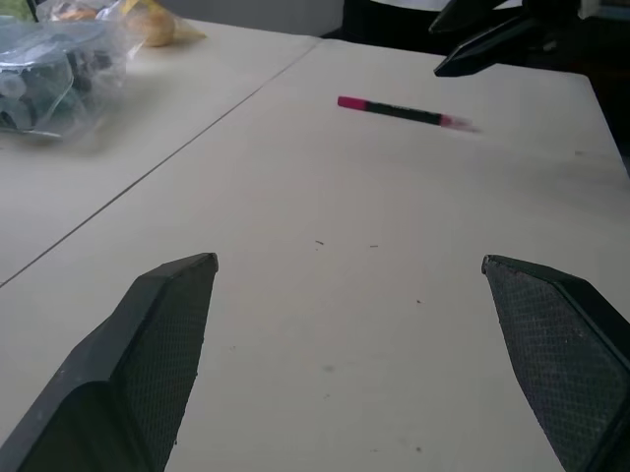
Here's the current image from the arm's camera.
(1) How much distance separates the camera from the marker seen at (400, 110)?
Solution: ~15.9in
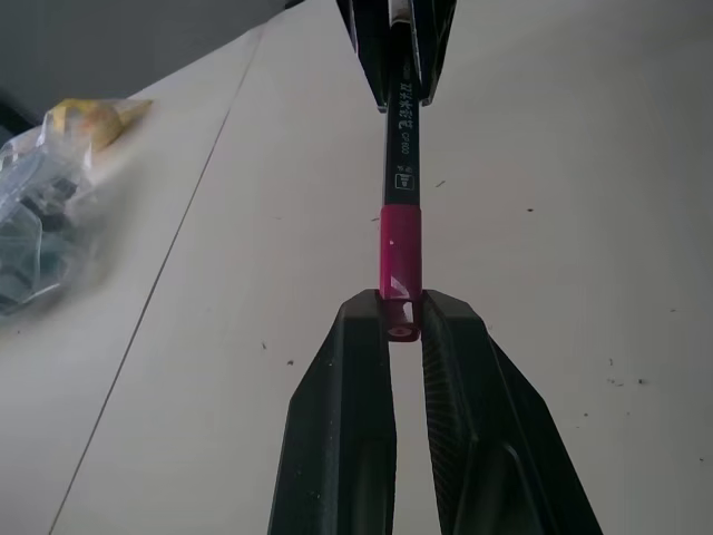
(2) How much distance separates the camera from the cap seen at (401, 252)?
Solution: ~4.0in
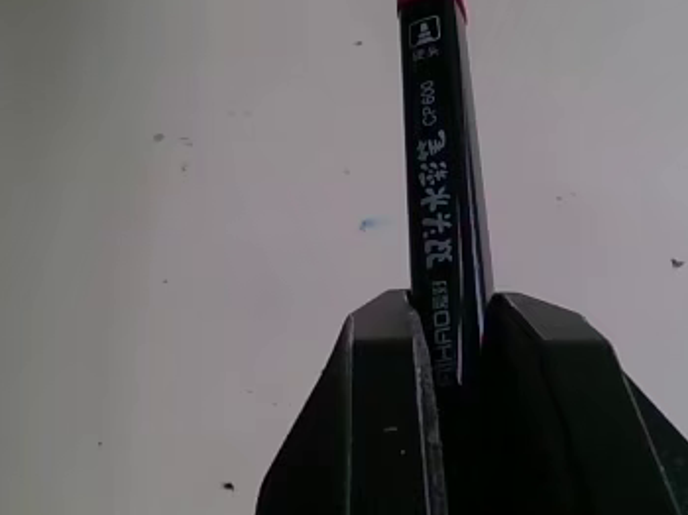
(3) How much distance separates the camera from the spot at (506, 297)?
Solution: ~3.5in
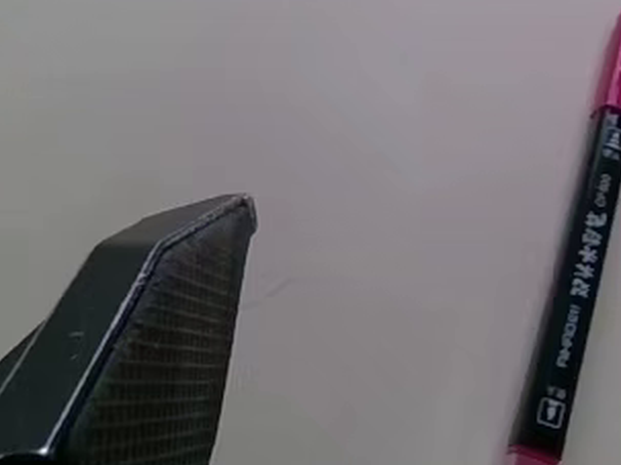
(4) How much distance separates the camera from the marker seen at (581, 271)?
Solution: ~7.4in
